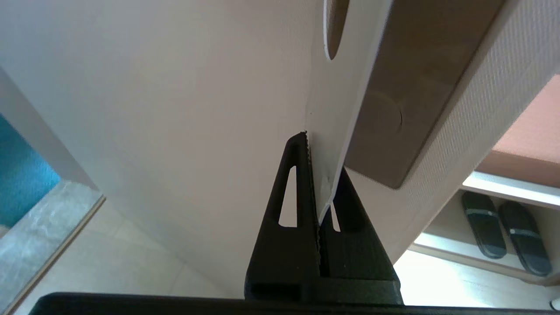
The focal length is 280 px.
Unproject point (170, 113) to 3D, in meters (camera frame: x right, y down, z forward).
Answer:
(-0.136, -0.056, 0.352)

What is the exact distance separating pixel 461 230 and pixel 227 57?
3.679 feet

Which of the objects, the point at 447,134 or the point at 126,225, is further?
the point at 126,225

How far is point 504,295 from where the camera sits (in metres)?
0.957

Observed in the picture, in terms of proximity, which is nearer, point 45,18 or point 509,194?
point 45,18

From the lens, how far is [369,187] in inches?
9.18

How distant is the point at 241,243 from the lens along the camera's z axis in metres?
0.524

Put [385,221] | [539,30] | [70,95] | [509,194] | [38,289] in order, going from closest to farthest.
1. [539,30]
2. [385,221]
3. [70,95]
4. [509,194]
5. [38,289]

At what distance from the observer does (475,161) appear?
177 mm

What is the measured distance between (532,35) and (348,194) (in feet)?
0.371

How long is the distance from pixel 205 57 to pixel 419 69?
0.588 ft

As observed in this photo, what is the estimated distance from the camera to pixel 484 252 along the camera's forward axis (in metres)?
0.963

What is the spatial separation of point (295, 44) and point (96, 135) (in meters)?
0.579

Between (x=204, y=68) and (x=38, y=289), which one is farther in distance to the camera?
(x=38, y=289)

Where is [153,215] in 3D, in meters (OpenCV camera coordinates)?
(-0.353, 0.159, 0.787)

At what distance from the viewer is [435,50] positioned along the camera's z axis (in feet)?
0.437

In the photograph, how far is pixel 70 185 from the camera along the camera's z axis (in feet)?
3.922

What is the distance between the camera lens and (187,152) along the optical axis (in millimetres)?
400

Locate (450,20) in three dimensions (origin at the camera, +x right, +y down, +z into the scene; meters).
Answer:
(0.075, -0.060, 0.122)

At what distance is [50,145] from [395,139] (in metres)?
1.190

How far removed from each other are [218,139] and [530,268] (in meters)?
1.184

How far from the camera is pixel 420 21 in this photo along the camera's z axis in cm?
12.8

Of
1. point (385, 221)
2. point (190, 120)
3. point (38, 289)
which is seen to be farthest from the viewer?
point (38, 289)
